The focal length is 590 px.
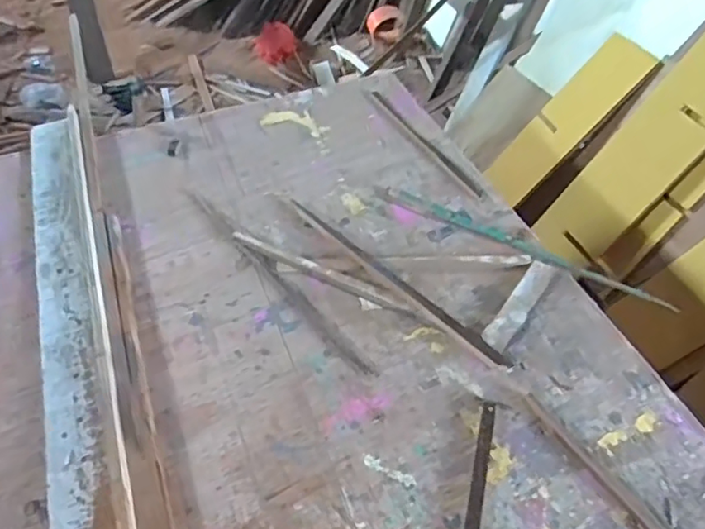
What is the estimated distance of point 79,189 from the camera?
1.059 metres

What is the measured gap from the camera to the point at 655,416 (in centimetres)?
74.9

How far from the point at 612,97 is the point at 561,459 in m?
1.302

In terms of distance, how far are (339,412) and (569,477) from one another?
0.288 m

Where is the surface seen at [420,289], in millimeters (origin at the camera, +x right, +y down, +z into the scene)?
(104, 39, 904)

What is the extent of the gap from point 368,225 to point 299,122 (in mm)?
356

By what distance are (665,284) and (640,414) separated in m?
0.789

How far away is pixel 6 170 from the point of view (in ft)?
3.822

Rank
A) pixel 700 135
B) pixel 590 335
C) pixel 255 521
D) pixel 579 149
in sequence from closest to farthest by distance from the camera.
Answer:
pixel 255 521
pixel 590 335
pixel 700 135
pixel 579 149

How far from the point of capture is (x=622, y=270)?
62.26 inches

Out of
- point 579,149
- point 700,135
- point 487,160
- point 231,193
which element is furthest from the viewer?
point 487,160

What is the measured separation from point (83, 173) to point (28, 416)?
0.510 meters

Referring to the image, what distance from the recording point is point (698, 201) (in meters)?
1.406

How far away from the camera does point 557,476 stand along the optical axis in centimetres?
69.3

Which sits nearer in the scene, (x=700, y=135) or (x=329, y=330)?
(x=329, y=330)

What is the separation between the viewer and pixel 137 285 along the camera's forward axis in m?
0.904

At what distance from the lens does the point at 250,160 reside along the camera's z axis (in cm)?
115.6

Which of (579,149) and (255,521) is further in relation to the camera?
(579,149)

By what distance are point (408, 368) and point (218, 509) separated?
0.303 metres

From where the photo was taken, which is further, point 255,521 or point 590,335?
point 590,335

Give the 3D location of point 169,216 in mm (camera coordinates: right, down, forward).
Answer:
(-320, -83, 1028)

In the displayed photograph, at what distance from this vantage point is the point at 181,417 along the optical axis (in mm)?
763

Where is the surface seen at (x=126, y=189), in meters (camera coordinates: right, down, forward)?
(-0.416, -0.137, 1.079)
